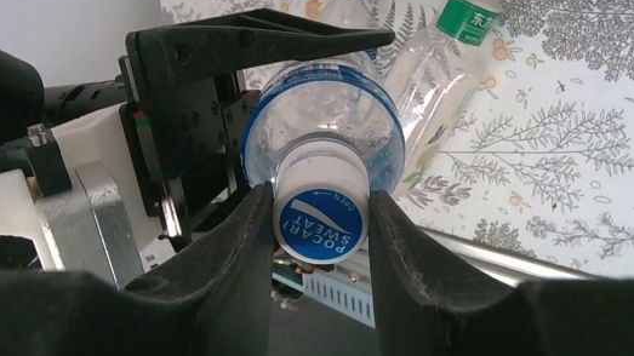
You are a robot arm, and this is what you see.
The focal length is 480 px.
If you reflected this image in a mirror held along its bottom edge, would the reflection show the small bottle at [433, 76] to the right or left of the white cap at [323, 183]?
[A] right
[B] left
A
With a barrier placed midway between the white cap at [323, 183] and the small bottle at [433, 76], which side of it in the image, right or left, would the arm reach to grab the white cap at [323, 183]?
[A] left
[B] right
A
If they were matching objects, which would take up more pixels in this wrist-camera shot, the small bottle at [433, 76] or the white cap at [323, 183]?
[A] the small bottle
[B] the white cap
B
